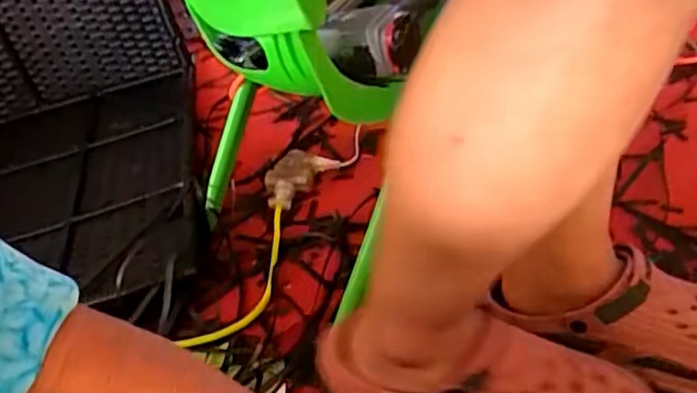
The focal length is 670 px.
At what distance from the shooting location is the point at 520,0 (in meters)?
0.303

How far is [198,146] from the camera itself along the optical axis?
1203mm

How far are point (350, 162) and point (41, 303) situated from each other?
30.02 inches

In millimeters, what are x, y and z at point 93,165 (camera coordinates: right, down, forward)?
(-457, -55, 1187)

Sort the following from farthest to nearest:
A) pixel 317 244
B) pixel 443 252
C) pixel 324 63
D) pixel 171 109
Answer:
pixel 171 109 > pixel 317 244 > pixel 324 63 > pixel 443 252

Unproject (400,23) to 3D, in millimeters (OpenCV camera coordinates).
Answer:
(49, -165, 643)

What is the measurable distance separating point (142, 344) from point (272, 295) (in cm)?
57.6

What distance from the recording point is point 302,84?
660mm

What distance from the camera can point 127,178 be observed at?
1.194m

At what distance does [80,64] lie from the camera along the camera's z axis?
4.375ft

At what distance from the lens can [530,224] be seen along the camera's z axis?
0.410 metres

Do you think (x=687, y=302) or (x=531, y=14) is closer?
(x=531, y=14)

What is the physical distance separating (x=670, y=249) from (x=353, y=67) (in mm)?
435

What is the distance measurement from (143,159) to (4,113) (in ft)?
1.374

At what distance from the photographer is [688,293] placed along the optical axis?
2.171 feet

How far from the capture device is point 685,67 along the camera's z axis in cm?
103.7

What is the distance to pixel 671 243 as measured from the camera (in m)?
0.790

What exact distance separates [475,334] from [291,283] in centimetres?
34.3

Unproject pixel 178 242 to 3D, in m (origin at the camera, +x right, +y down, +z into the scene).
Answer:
(-0.231, 0.063, 0.904)

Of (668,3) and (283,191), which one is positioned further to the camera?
(283,191)

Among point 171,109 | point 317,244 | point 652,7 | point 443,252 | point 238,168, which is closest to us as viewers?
point 652,7

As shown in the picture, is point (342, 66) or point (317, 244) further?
point (317, 244)

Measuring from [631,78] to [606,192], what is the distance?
9.21 inches
